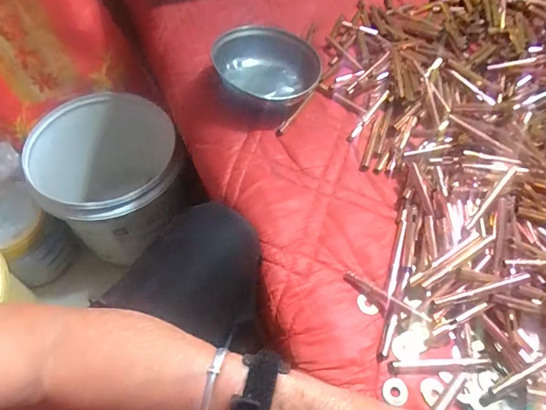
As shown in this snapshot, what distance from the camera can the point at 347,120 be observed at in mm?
524

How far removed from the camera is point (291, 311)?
386 mm

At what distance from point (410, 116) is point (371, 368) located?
0.32 metres

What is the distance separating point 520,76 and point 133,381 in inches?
23.10

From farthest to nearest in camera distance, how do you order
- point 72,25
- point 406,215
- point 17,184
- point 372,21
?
point 72,25
point 17,184
point 372,21
point 406,215

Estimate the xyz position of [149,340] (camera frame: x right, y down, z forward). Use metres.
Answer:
(-0.092, 0.101, 0.297)

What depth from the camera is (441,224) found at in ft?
1.36

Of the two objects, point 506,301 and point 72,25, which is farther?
point 72,25

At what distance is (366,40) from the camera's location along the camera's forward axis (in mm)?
593

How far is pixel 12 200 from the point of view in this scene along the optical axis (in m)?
0.77

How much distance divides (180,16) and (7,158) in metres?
0.46

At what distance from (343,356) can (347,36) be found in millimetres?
477

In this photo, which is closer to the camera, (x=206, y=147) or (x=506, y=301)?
(x=506, y=301)

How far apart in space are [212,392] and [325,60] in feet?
1.58

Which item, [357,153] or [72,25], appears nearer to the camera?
[357,153]

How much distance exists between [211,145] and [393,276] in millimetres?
270

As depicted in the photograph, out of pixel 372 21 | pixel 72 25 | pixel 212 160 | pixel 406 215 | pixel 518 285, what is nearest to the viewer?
pixel 518 285

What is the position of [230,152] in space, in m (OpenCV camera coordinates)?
(-0.052, -0.064, 0.490)

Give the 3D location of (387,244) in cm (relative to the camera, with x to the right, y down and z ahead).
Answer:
(12.4, 4.3, 43.1)

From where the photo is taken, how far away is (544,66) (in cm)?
53.7

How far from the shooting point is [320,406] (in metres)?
0.27

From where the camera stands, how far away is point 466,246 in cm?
39.5

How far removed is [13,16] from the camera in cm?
66.6
